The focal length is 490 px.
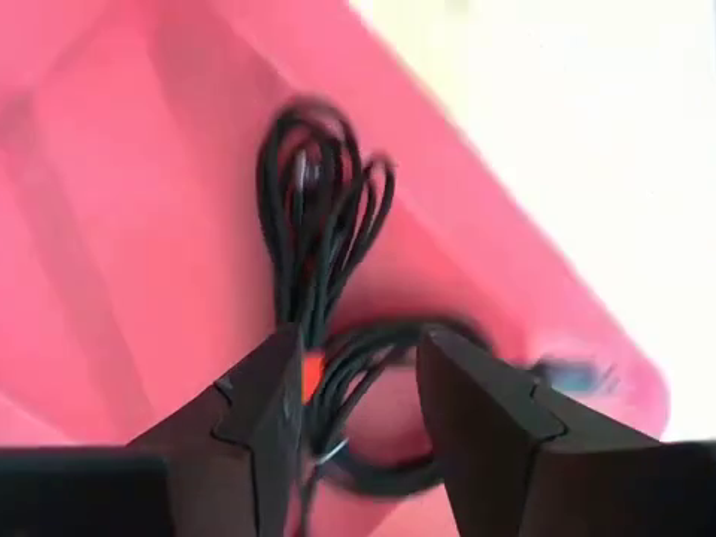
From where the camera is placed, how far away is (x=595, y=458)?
0.050 m

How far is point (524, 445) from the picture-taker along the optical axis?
6.2cm

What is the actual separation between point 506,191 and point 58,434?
219 mm

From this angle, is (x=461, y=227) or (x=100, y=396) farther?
(x=461, y=227)

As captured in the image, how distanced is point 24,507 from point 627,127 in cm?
27.0

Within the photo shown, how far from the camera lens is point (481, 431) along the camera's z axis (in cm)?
7.4

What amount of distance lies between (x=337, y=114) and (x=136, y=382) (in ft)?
0.451

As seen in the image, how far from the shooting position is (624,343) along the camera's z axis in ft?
0.857

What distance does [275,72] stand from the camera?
188 mm

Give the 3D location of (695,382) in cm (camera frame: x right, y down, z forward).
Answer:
(18.8, 6.4, 28.3)

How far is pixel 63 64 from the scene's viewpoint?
0.166 meters

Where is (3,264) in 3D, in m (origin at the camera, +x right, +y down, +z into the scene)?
(-0.133, -0.001, 0.171)

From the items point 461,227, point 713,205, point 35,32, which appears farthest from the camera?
point 713,205

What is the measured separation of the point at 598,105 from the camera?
23.3 centimetres

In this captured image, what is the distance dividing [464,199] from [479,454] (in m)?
0.161

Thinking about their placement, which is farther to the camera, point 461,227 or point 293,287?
point 461,227

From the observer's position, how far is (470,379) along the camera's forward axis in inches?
3.06
